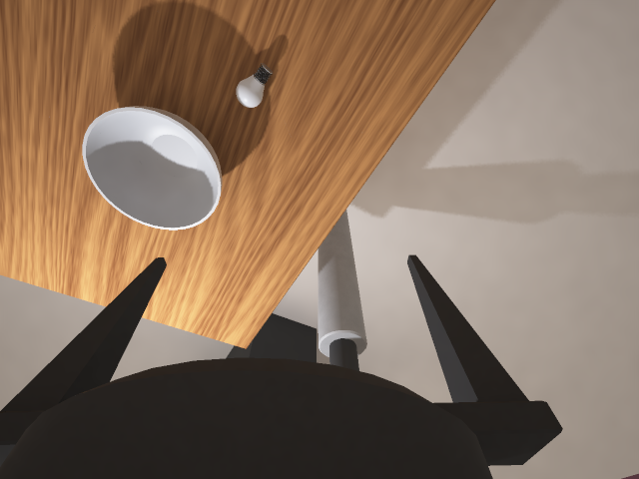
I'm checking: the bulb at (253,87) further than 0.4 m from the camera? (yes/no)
No.
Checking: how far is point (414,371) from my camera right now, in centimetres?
Roughly 180.0 cm.
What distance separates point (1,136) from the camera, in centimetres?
I'd estimate 33.8 cm.
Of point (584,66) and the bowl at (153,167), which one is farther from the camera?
Point (584,66) is the farther one.
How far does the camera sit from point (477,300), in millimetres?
Approximately 1430 mm.
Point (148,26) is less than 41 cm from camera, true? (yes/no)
Yes.
